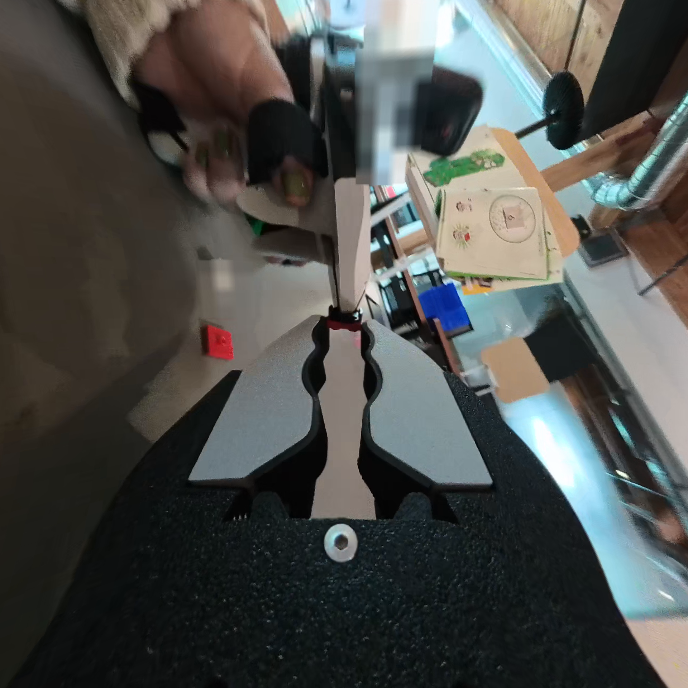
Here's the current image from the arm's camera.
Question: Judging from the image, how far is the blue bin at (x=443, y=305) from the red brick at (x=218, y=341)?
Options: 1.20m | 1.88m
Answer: 1.88m

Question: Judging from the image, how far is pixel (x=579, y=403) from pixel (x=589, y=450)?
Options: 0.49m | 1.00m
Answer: 0.49m

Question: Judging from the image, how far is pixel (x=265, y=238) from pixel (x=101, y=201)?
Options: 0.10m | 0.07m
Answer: 0.07m

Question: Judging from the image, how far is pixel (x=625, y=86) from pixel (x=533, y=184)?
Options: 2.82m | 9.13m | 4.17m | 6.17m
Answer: 2.82m

